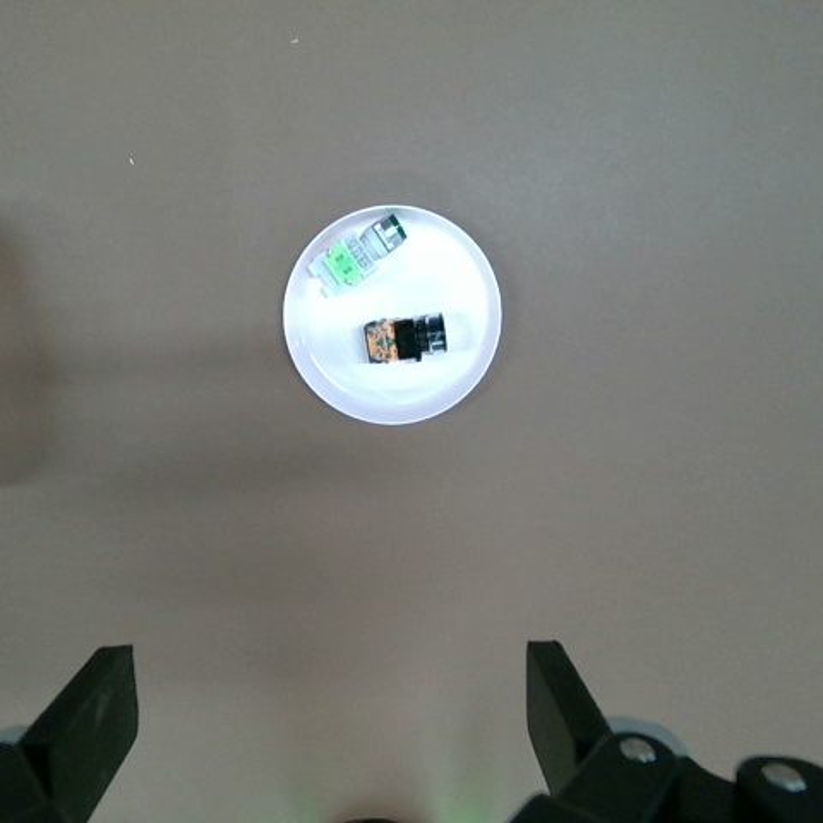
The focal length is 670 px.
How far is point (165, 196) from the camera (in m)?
0.564
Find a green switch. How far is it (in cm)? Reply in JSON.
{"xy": [357, 254], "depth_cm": 54.0}
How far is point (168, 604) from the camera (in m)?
0.649
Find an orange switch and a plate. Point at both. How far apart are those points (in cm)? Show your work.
Orange switch: at (403, 340), depth ≈ 55.6 cm
Plate: at (414, 386), depth ≈ 58.9 cm
Offset across the image ≈ 3.9 cm
Depth offset = 58.9 - 55.6 = 3.3 cm
Total distance = √(offset across the image² + depth offset²) = √(3.9² + 3.3²) = 5.1 cm
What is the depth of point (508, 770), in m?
0.676
